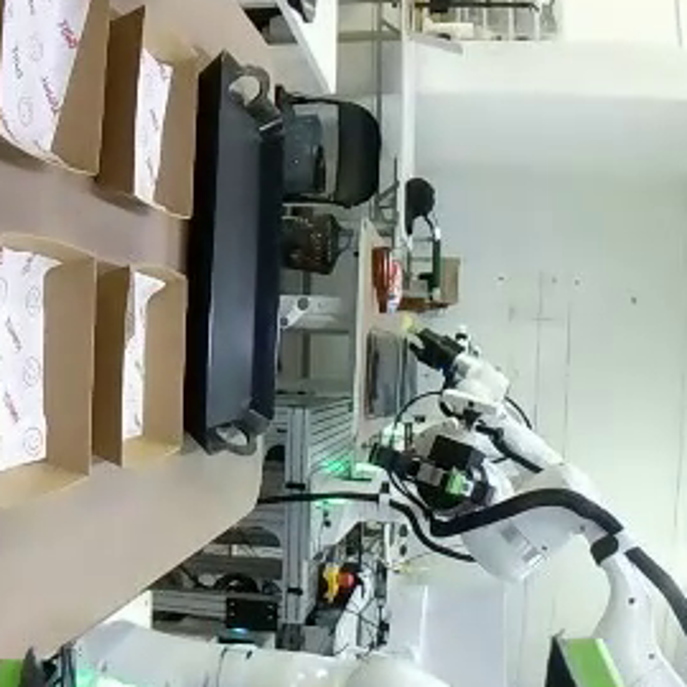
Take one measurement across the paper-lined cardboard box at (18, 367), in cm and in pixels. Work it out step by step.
True size ≈ 15.6 cm
Edge pixels: (15, 503), (22, 236)
Size in the image = √((22 - 15)² + (503 - 236)²) = 267 px
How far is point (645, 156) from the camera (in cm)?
452.2
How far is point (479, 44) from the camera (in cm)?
432.5
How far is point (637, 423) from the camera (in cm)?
469.7
